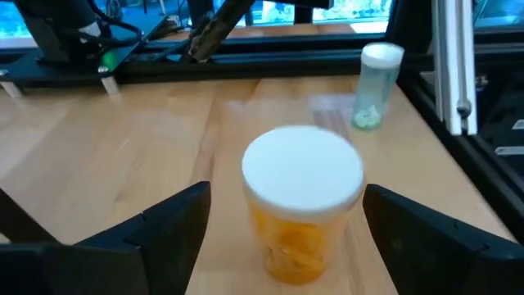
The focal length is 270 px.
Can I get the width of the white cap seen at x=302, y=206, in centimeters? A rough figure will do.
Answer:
About 4 centimeters.
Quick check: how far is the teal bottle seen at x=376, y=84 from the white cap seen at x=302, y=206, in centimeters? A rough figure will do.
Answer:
About 14 centimeters.
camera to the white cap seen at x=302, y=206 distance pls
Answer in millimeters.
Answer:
About 87 millimeters.
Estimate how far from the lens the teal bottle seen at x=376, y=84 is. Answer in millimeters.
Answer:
About 192 millimeters.
